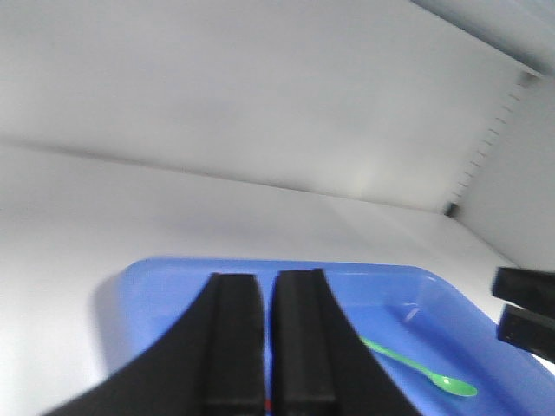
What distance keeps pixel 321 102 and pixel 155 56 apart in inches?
8.12

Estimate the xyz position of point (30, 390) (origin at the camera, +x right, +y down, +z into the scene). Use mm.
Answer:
(-111, 95, 202)

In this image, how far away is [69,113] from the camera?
0.400 meters

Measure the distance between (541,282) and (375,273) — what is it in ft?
0.399

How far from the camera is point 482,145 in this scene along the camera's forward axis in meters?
0.687

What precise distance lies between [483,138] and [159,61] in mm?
526

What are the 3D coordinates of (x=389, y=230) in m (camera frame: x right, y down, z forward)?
(0.164, 0.055, 0.568)

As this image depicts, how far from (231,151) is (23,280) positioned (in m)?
0.278

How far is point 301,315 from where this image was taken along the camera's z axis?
94mm

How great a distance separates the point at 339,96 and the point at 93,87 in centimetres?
28.3

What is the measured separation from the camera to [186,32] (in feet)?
1.345

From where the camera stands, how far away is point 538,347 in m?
0.246

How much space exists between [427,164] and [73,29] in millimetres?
520

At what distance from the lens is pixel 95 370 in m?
0.223

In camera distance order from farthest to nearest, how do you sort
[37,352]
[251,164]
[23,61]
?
[251,164]
[23,61]
[37,352]

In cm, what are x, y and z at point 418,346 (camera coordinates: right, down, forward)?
(12.4, 12.9, 35.1)

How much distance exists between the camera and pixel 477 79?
24.33 inches

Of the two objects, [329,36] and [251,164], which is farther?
[251,164]

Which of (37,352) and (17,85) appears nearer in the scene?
(37,352)

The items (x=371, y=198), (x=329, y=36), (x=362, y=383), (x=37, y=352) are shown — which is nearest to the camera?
(x=362, y=383)

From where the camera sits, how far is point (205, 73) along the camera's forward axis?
43.8cm

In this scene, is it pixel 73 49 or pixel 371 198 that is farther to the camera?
pixel 371 198

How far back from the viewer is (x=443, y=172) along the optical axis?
27.14 inches
